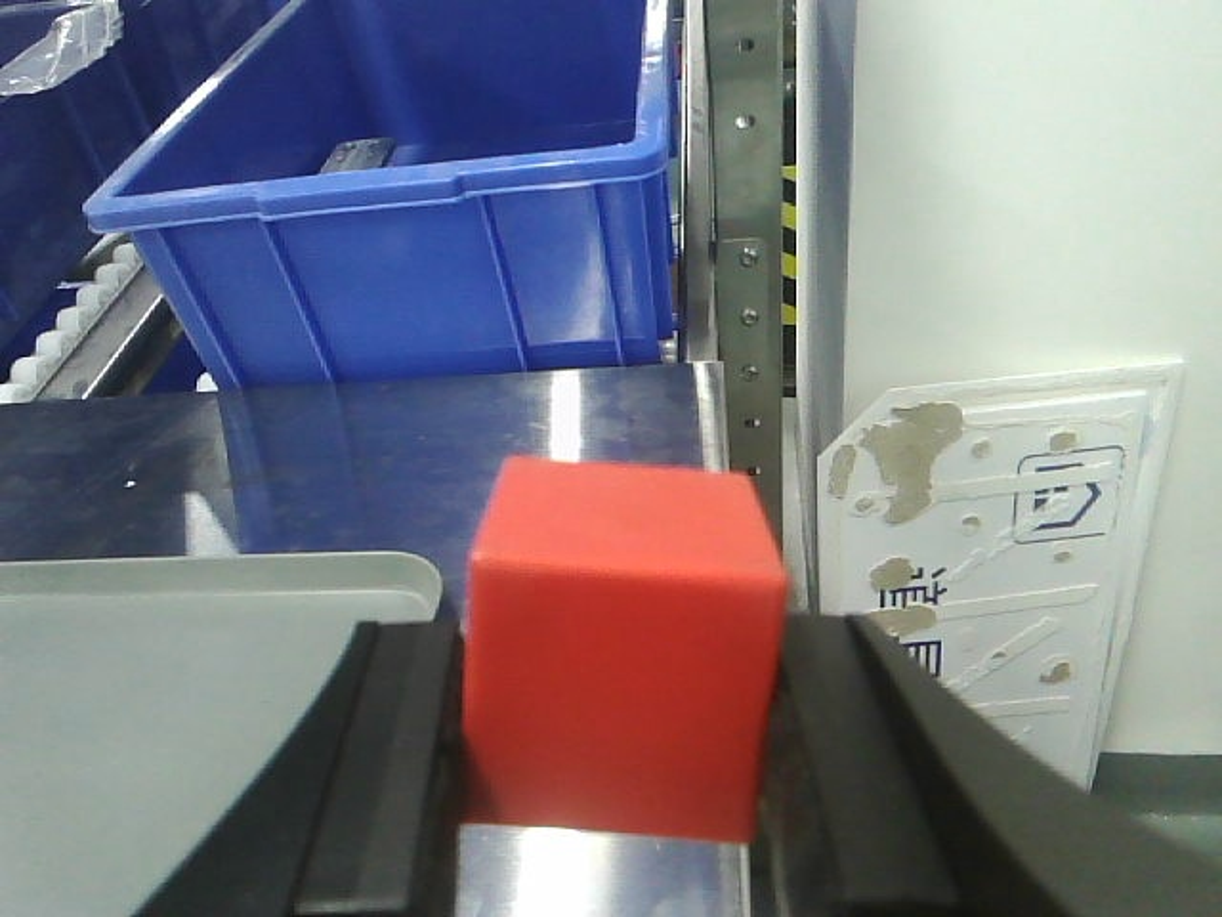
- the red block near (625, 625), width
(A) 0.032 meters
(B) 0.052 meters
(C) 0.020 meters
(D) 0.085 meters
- A
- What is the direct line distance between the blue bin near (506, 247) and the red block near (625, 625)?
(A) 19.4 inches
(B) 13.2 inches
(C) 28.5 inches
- A
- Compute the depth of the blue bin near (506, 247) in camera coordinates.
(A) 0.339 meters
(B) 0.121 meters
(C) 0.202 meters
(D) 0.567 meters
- D
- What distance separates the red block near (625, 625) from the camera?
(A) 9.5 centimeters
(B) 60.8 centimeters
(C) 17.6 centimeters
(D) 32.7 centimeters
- A
